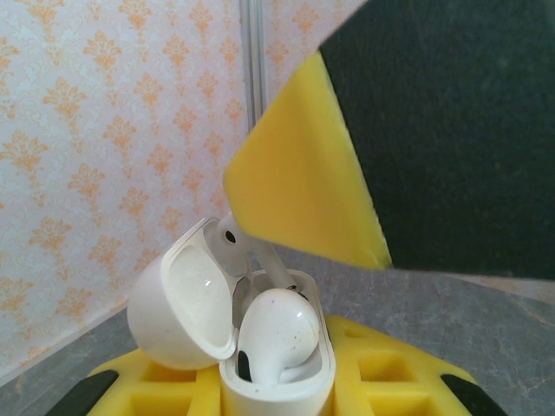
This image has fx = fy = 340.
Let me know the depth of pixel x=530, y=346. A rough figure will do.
48 centimetres
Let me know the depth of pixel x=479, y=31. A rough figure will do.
5 centimetres
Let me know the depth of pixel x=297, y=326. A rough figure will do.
7 centimetres
